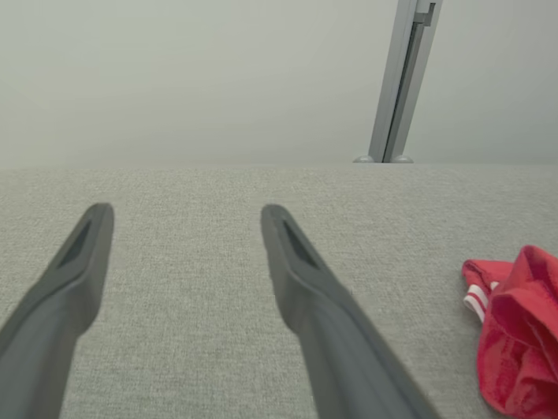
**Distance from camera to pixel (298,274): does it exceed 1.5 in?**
Yes

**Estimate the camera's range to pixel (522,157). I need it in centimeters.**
Approx. 81.9 cm

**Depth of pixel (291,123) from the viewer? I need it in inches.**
Approx. 28.8 in

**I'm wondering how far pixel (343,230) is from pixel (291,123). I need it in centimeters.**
Approx. 43.9 cm

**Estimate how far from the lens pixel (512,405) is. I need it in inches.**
Approx. 8.0 in

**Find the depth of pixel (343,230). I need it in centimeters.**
Approx. 33.1 cm

